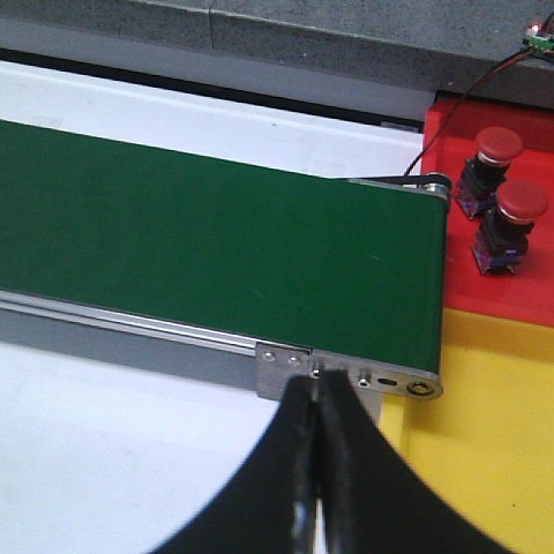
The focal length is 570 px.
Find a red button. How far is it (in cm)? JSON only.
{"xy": [499, 143], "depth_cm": 45.8}
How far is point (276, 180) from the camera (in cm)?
42.5
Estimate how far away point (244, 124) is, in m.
0.575
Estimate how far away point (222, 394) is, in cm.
39.4
